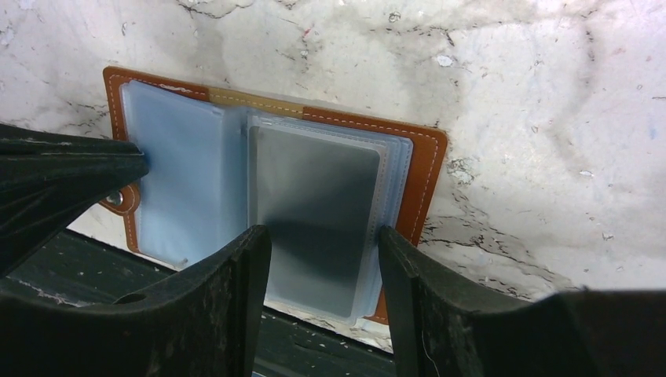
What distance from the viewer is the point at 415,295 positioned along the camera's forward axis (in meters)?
0.079

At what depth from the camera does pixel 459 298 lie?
0.071 m

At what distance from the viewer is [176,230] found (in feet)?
0.584

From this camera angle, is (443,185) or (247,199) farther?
(247,199)

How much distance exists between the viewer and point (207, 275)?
8.9 cm

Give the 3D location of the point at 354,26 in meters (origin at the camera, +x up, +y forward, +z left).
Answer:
(0.060, 0.123, -0.007)

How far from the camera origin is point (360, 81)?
0.131 metres

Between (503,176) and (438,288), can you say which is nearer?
(438,288)

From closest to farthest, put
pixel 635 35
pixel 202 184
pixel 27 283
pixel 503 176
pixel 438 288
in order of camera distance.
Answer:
pixel 438 288 → pixel 635 35 → pixel 503 176 → pixel 202 184 → pixel 27 283

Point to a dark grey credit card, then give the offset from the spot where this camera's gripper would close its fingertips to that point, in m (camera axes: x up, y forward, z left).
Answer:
(318, 193), offset (0.017, 0.001, 0.002)

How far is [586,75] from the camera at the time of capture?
0.363 feet

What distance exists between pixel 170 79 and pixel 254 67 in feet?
0.141

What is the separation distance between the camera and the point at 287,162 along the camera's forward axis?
149 mm

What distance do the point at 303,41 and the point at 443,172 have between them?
0.075 m

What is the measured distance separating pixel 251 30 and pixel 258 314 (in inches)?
4.29

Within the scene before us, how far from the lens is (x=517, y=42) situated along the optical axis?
112 mm

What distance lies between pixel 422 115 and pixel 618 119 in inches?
2.54

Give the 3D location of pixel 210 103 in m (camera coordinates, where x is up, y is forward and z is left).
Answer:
(0.038, 0.147, 0.054)
